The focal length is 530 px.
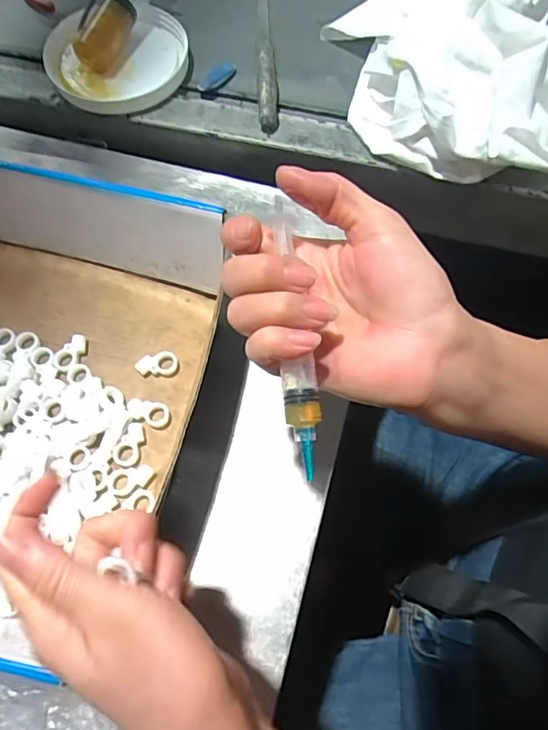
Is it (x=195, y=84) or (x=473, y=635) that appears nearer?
(x=473, y=635)

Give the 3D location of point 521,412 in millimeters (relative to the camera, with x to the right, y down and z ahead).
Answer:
(128, 25, 272)

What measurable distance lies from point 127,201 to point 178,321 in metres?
0.097

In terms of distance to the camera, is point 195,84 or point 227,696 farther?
point 195,84

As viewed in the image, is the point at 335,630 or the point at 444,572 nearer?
the point at 444,572

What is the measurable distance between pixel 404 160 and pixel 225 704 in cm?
41.0

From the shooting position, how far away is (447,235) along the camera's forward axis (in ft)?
1.686

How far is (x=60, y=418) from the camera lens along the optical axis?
0.384m

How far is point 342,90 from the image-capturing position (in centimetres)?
49.6

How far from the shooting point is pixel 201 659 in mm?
194

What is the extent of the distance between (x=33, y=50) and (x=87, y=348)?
31.9 cm

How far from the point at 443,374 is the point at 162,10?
489 mm

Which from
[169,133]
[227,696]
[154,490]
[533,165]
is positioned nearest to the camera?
[227,696]

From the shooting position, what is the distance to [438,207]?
0.471 m

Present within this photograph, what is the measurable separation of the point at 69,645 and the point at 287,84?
0.485 meters

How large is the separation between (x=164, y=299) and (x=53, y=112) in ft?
0.751

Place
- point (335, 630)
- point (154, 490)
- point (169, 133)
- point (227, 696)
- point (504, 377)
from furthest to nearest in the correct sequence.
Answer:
point (335, 630) → point (169, 133) → point (154, 490) → point (504, 377) → point (227, 696)

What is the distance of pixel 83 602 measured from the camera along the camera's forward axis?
0.196 meters

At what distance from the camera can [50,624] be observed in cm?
20.0

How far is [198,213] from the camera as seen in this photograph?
37.1 centimetres

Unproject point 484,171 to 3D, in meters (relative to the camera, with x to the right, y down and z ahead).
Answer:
(0.174, -0.161, 0.435)

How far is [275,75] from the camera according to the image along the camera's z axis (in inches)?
19.35

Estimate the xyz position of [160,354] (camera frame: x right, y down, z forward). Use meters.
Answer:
(-0.086, -0.008, 0.404)
